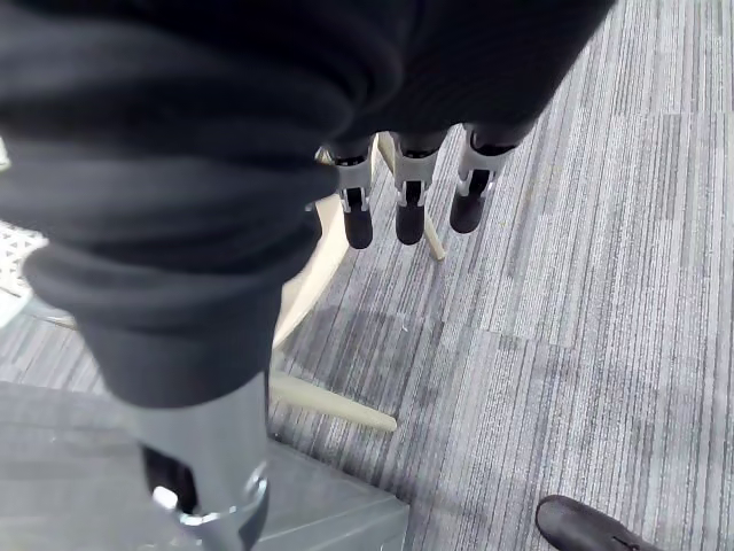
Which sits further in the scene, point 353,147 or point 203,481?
point 353,147

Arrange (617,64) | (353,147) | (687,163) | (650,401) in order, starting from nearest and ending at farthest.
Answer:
(353,147) < (650,401) < (687,163) < (617,64)

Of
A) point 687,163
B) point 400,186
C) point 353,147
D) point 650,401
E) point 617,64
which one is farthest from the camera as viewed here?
point 617,64

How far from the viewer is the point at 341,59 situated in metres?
0.050

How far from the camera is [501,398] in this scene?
0.530 metres

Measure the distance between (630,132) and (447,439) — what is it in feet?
1.940

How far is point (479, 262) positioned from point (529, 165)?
212mm

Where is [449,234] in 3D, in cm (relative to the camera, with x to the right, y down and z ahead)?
(18.6, -10.9, 67.7)

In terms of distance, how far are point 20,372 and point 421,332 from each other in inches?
41.92

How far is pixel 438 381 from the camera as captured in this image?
574 mm

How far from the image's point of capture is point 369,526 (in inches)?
14.74

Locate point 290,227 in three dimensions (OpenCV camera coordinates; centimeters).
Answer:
(-1.0, -1.1, 6.0)

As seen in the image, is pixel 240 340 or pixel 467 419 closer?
pixel 240 340

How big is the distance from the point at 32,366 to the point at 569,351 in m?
1.220

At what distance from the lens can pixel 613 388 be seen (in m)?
0.484

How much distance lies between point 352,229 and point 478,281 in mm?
494

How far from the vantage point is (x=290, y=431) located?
0.649 m

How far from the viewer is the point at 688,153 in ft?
1.835

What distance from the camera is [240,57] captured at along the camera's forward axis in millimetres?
43

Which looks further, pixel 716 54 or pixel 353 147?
pixel 716 54

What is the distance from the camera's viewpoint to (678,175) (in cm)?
55.4

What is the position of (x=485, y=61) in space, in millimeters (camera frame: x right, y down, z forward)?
(25, -42, 66)

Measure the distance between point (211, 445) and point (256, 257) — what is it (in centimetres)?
3.9
